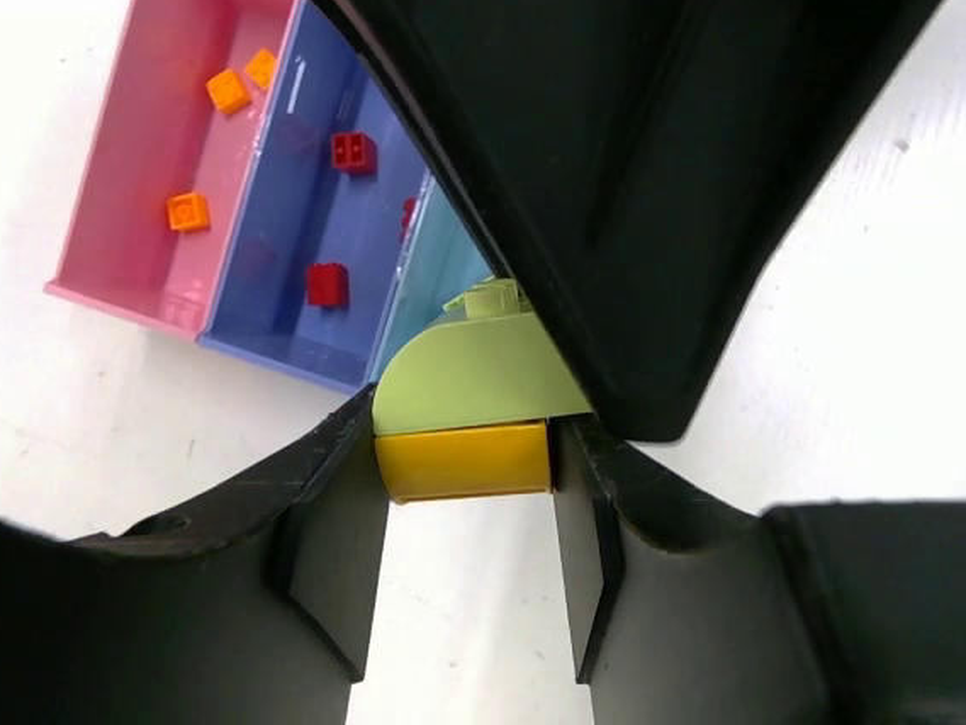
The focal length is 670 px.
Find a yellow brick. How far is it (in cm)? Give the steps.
Position in the image: (462, 459)
Endpoints: (383, 473), (548, 455)
Apparent size = sqrt((548 - 383)^2 + (473 - 455)^2) = 166 px
Physical size ≈ 3.1 cm
Depth = focal length * physical size / apparent size = 670 * 3.1 / 166 = 12.5 cm
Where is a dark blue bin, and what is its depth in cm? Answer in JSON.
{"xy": [279, 216], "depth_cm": 30.7}
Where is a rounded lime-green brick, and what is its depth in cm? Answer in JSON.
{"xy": [471, 372], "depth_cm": 11.6}
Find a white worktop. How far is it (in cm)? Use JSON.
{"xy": [50, 420], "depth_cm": 36.3}
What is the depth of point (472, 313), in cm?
12.0
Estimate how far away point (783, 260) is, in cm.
32.3
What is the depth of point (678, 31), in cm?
7.3
